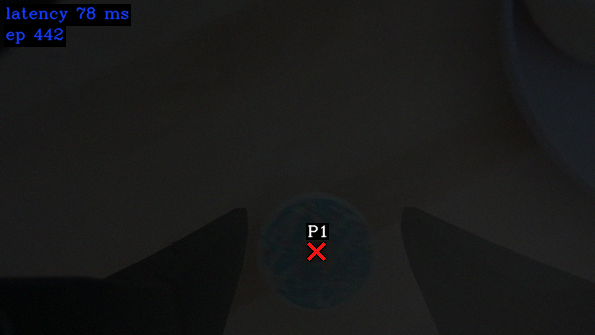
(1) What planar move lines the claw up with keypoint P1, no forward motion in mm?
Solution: 4 mm left / 6 mm down
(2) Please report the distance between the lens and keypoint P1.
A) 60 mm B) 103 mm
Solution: B
